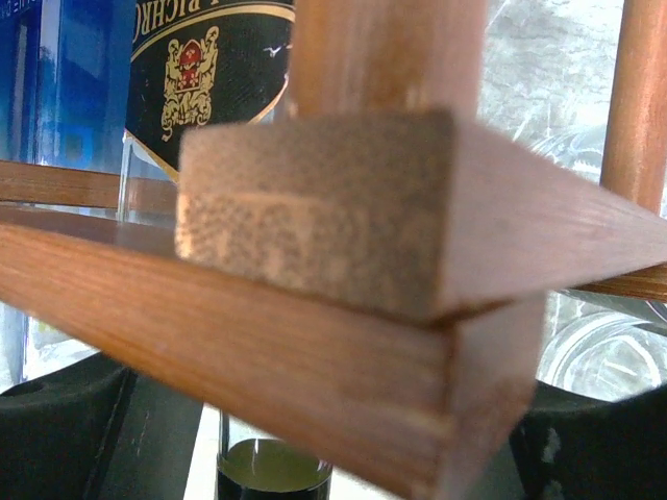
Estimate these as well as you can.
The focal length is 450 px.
Relative to the camera, is pixel (202,210) farther off than pixel (119,476)? Answer yes or no.
No.
I want to know how far pixel (184,416) is from the camera. (in cm)
Roughly 11.1 centimeters.
Which is closest to the camera between pixel (69,426) and pixel (64,183)?
Pixel (69,426).
Along the viewing direction, how far away is pixel (89,424) in cm?
Roughly 6.7 centimeters.
Under 2 centimeters from the camera, pixel (563,420)? Answer yes or no.
No.
